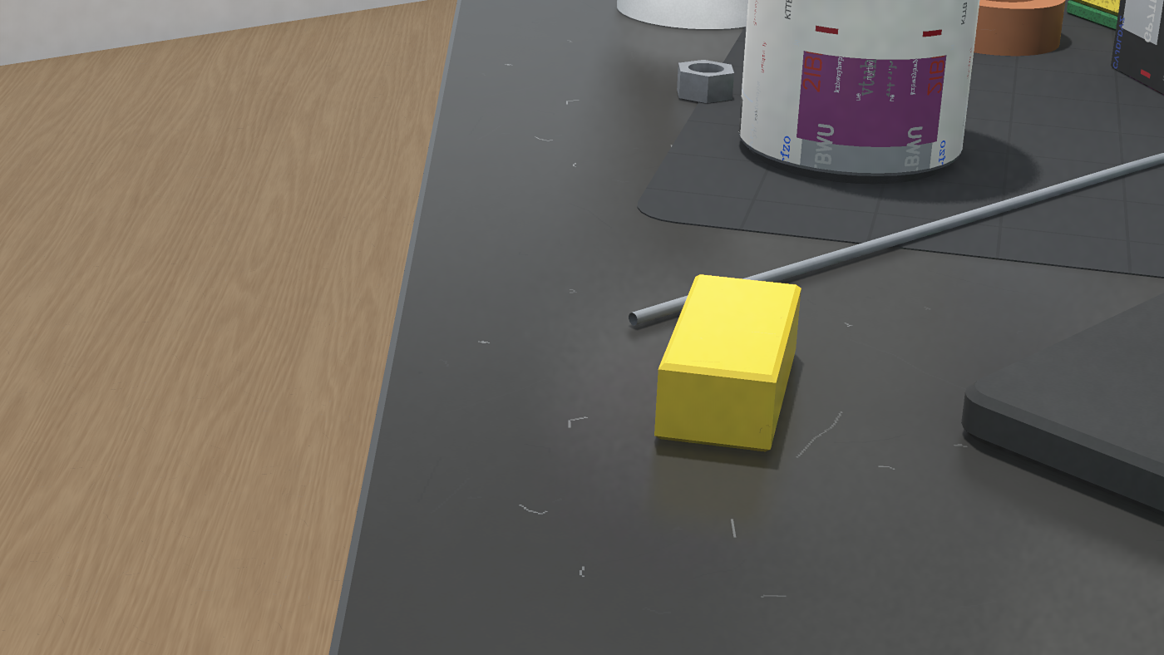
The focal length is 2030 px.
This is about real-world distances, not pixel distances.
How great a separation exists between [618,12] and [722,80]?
0.131 m

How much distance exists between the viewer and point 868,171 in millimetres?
643

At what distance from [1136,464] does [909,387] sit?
0.240 ft

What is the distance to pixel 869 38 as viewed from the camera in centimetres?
62.7

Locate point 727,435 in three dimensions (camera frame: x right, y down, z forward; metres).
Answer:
(0.033, 0.025, 0.468)

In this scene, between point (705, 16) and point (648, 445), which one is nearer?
point (648, 445)

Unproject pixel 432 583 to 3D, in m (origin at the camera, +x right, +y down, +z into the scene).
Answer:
(-0.030, 0.051, 0.408)

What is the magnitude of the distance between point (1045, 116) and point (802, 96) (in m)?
0.129

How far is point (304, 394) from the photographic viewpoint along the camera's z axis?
96.61 inches

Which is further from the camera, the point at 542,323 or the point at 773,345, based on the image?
the point at 542,323

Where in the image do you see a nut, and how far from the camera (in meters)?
(705, 81), 0.722 meters

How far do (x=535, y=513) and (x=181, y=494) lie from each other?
5.988 ft

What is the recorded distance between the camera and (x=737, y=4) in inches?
32.36

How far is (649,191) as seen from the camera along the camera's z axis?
2.080ft

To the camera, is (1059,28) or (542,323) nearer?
(542,323)

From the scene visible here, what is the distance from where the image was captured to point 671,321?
1.769ft

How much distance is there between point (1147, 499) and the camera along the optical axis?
0.446 meters

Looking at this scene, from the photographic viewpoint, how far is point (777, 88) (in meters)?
0.646
